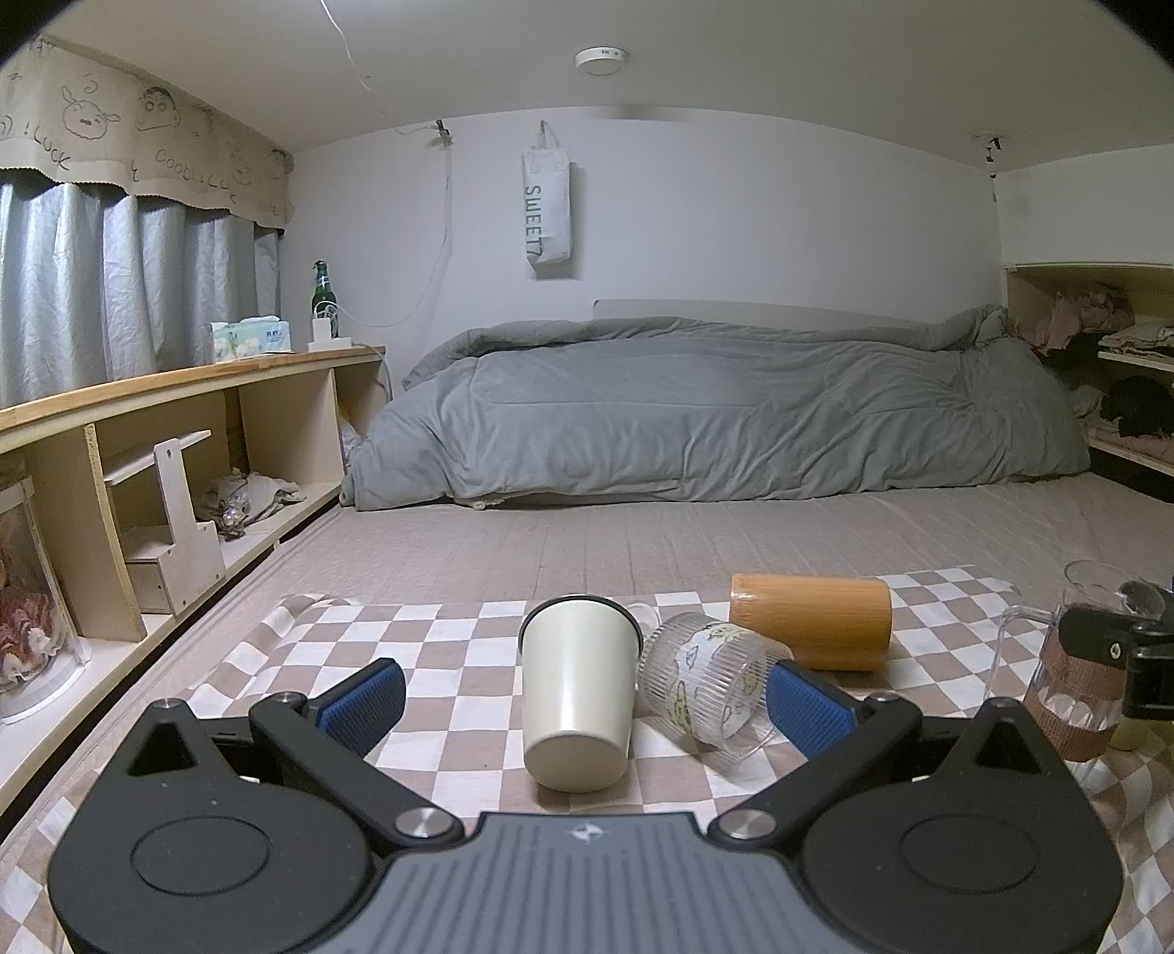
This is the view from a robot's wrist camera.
Does the grey duvet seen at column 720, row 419 or the cream cup seen at column 577, row 698 sit farther from the camera? Format: JSON
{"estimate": "grey duvet"}

Any idea how wide the cream cup seen at column 577, row 698 is? [cm] Format: JSON
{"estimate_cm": 7}

Which has the larger distance to the camera, the bamboo cup seen at column 811, row 621 or the checkered cloth? Format: JSON
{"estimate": "checkered cloth"}

Length of the straight line joining the grey duvet and the bamboo cup seen at column 811, row 621? [cm] Format: JSON
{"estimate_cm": 78}

